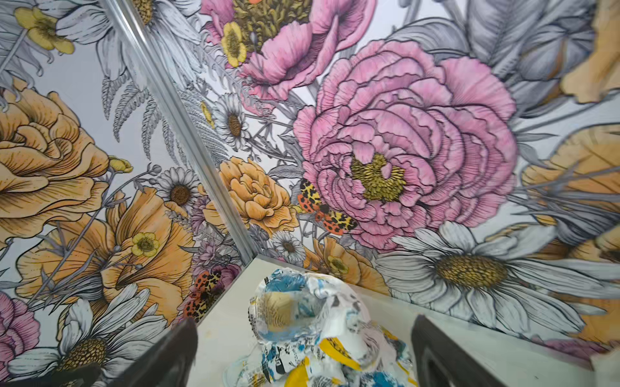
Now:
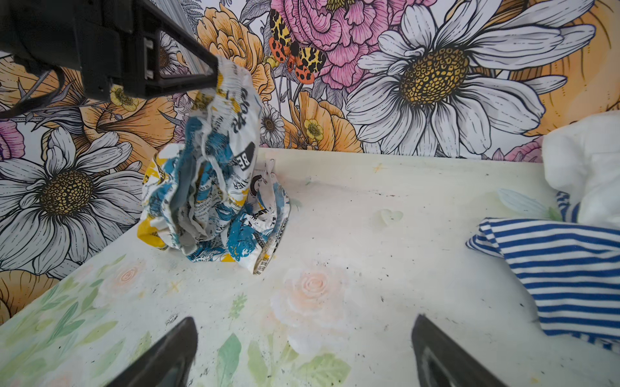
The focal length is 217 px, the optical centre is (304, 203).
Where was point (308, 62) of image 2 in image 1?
[338, 221]
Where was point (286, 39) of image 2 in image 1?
[316, 200]
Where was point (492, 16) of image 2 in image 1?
[533, 253]
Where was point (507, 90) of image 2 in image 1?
[547, 301]
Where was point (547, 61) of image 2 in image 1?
[587, 296]
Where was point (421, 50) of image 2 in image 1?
[459, 251]
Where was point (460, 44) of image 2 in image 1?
[499, 259]
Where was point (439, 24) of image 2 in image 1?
[478, 241]
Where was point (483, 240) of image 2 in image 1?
out of view
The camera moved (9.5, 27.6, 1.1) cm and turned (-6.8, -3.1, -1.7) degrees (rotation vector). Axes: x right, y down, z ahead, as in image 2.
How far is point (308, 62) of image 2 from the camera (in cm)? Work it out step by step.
In image 1: (338, 221)
Lens distortion: small, but non-square pixels can throw off triangulation
Depth by eye ≈ 48.3 cm
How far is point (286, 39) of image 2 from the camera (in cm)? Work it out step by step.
In image 1: (316, 200)
Lens distortion: small, but non-square pixels can throw off triangulation
Depth by eye ≈ 48.0 cm
